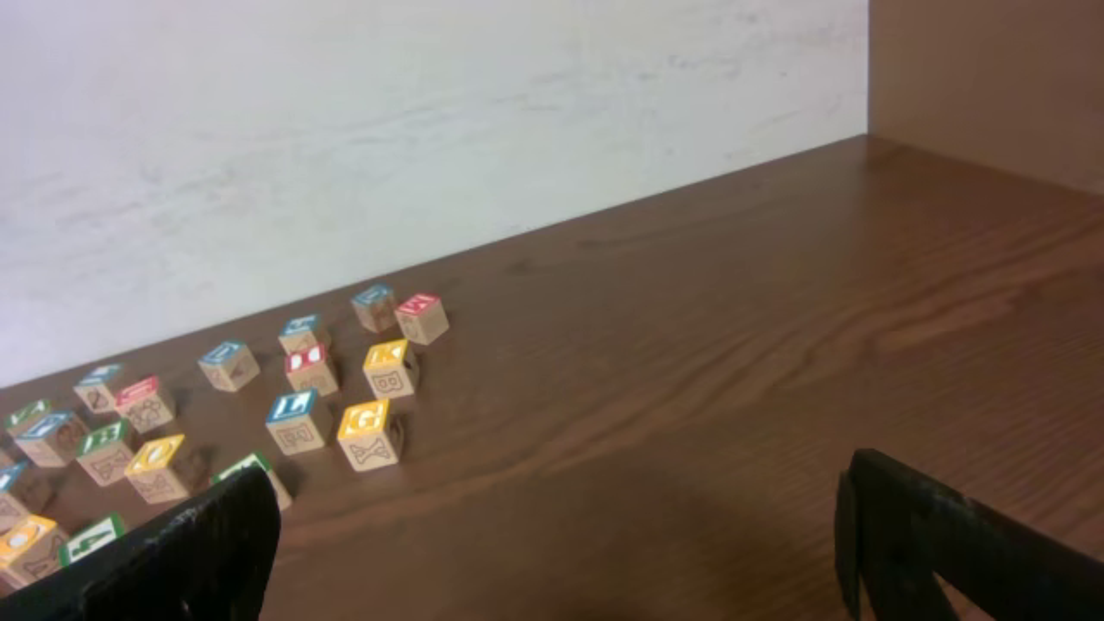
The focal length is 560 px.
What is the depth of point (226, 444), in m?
0.411
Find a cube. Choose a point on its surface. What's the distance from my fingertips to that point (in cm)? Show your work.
Where the fingertips would meet: at (545, 513), depth ≈ 9.5 cm
Cube: at (388, 361), depth ≈ 40.4 cm
Forward = object depth − fingertip depth = 40.4 − 9.5 = 30.9 cm
Right of the fingertips ≈ -11.3 cm
Down from the fingertips ≈ 0.4 cm
Total distance = √(forward² + right² + down²) = √(30.9² + (-11.3)² + 0.4²) = 32.9 cm
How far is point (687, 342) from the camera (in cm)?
40.2
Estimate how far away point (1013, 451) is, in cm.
27.4
